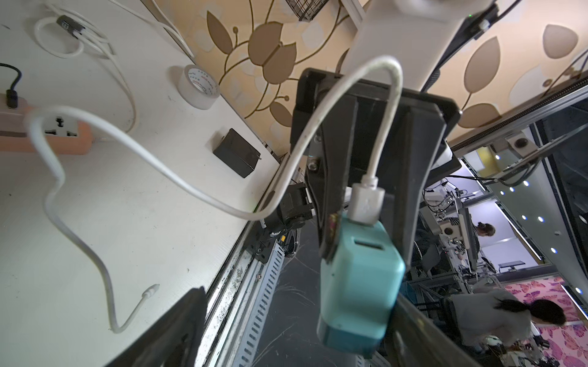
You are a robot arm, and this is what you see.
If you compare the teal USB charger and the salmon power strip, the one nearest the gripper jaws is the teal USB charger.
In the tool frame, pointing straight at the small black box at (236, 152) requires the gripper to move down.
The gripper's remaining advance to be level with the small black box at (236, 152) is 42 cm.
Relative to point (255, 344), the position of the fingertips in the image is higher.
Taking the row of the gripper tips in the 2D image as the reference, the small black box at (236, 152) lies above it.
